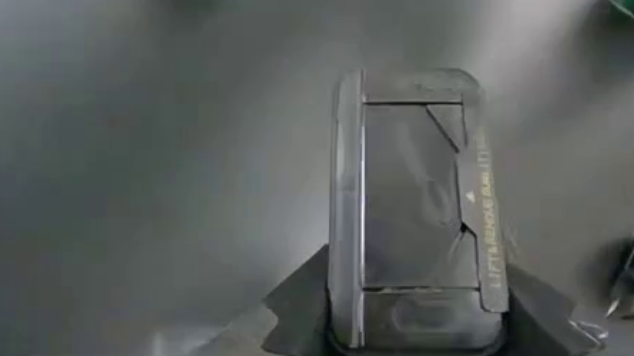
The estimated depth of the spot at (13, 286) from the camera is 304 millimetres.
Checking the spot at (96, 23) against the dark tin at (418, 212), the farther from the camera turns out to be the spot at (96, 23).
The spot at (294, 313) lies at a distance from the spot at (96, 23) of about 357 millimetres.
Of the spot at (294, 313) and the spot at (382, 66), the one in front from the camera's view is the spot at (294, 313).
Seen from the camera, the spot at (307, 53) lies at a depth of 386 millimetres.
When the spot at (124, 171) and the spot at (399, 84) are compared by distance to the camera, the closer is the spot at (399, 84).
